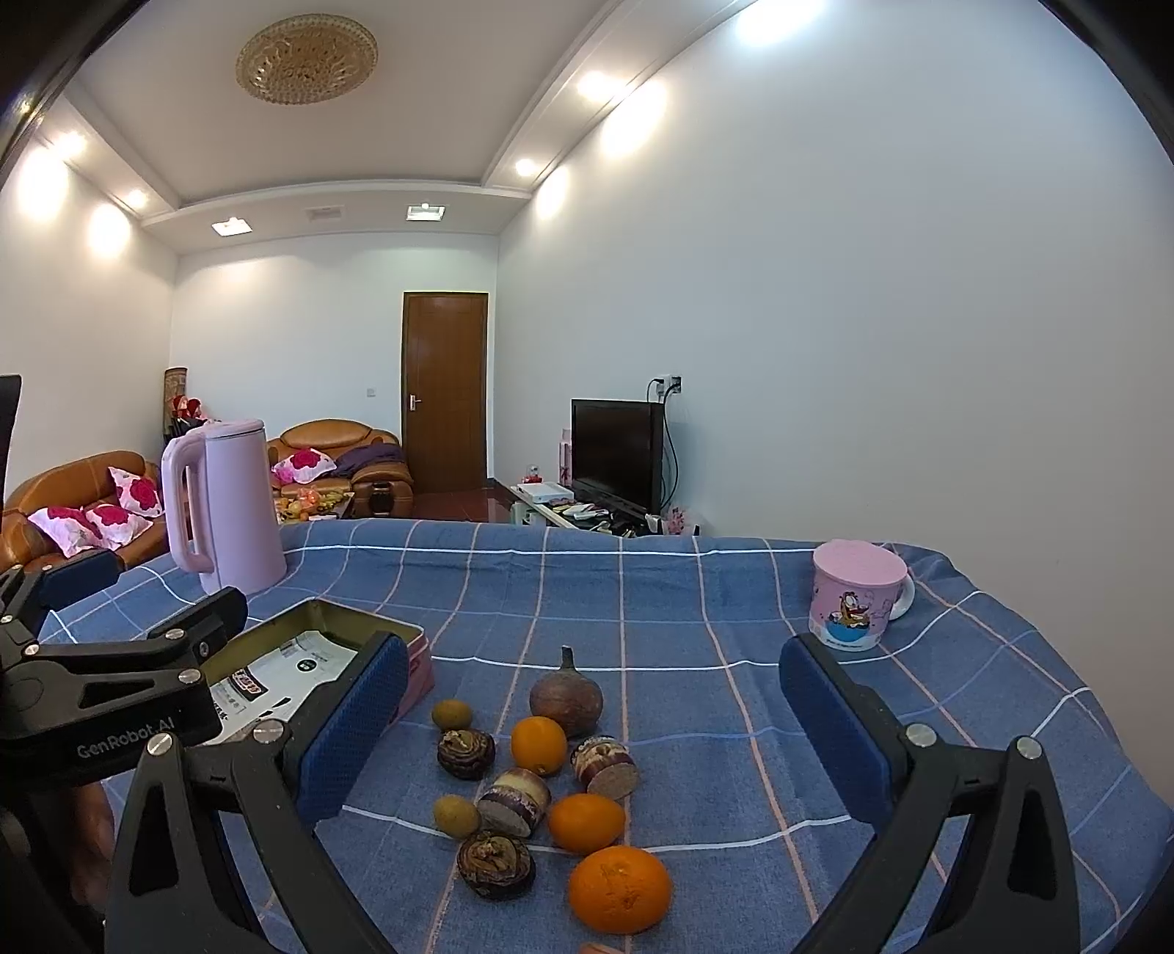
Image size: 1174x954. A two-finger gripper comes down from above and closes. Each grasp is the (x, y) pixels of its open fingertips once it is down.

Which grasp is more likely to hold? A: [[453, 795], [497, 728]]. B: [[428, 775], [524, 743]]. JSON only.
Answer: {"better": "A", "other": "blocked"}

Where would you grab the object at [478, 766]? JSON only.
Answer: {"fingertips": [[415, 778], [509, 729]]}

